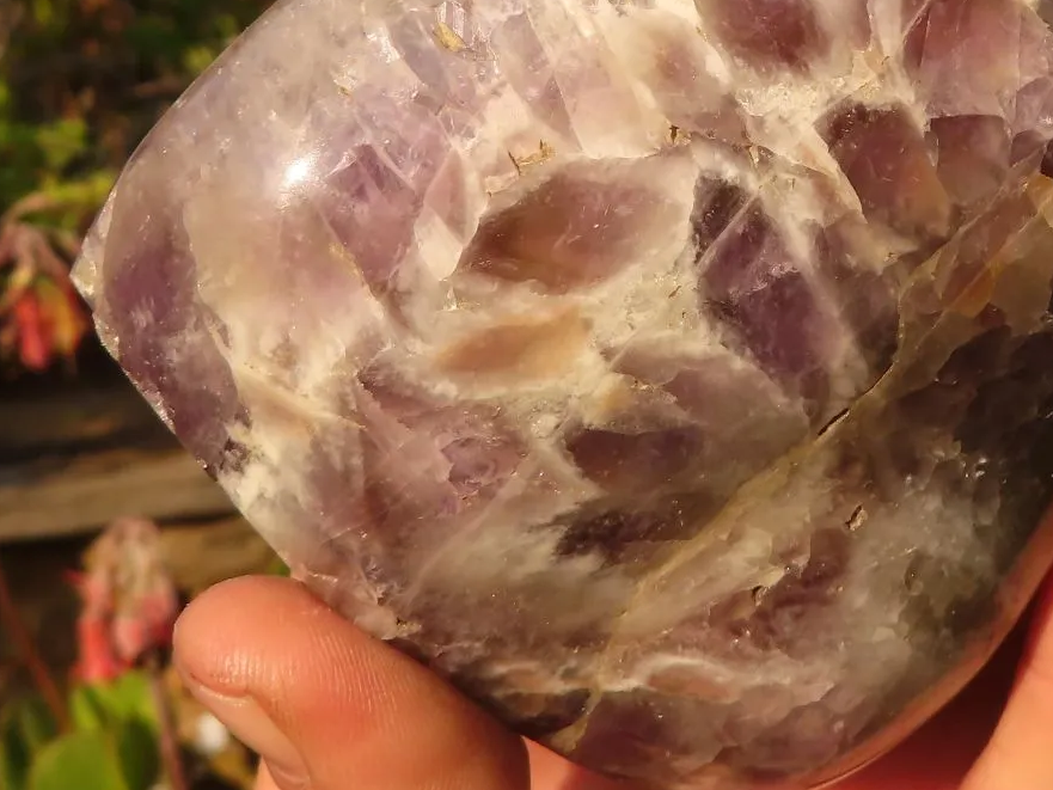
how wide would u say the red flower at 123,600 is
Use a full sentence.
The estimated width of the red flower at 123,600 is 2.8 centimeters.

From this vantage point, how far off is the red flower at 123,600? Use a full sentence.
The red flower at 123,600 has a depth from the camera of 53.8 centimeters.

